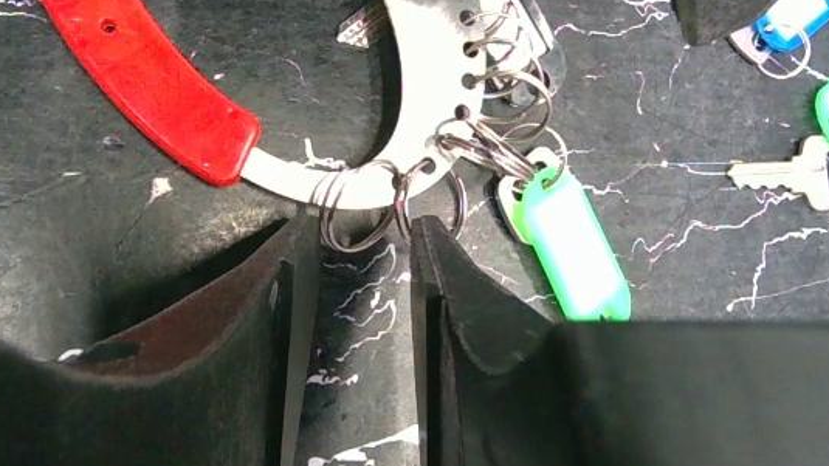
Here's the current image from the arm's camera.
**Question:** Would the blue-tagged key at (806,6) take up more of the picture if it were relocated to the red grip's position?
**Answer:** Yes

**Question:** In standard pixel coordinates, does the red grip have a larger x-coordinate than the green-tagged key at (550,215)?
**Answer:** No

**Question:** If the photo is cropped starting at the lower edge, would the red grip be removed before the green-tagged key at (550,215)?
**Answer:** No

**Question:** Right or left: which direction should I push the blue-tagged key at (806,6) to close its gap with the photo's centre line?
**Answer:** Left

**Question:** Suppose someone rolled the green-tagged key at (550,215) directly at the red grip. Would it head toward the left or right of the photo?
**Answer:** Left

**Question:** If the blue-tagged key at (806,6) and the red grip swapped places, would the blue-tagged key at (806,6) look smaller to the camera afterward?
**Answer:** No

